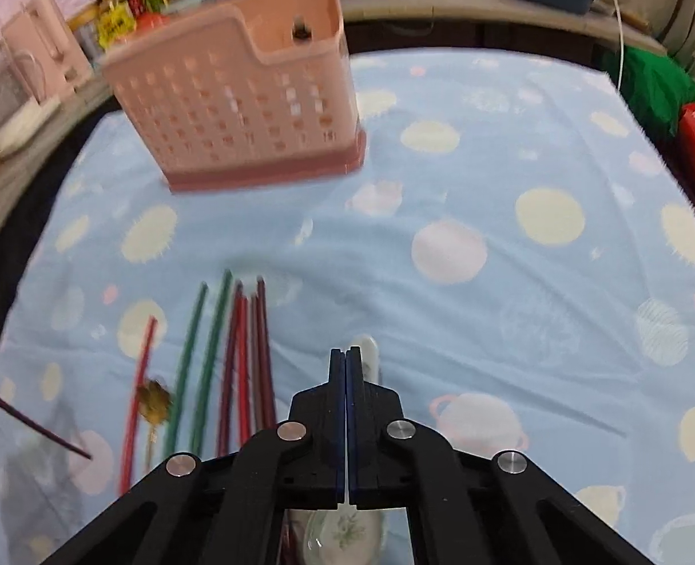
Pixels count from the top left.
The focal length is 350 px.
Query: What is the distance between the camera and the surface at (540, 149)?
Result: Roughly 0.25 metres from the viewpoint.
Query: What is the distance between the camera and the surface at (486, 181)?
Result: Roughly 0.24 metres from the viewpoint.
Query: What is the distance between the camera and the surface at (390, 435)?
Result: Roughly 0.08 metres from the viewpoint.
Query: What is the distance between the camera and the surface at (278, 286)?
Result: Roughly 0.22 metres from the viewpoint.
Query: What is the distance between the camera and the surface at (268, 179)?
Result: Roughly 0.27 metres from the viewpoint.
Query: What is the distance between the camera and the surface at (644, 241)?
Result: Roughly 0.19 metres from the viewpoint.
